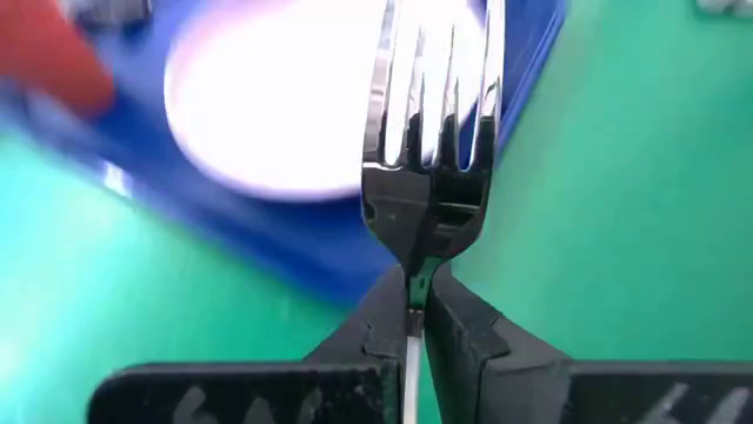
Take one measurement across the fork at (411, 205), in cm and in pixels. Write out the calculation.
True span ≈ 2.7 cm
Opposite edges: (362, 199), (484, 215)
Apparent span = √((484 - 362)² + (215 - 199)²) = 123 px
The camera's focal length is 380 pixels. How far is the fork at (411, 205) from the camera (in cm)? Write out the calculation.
Depth = focal length · true span / apparent span = 380 · 2.7 / 123 = 8.3 cm
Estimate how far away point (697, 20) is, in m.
0.319
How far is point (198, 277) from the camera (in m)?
0.253
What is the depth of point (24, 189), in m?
0.301
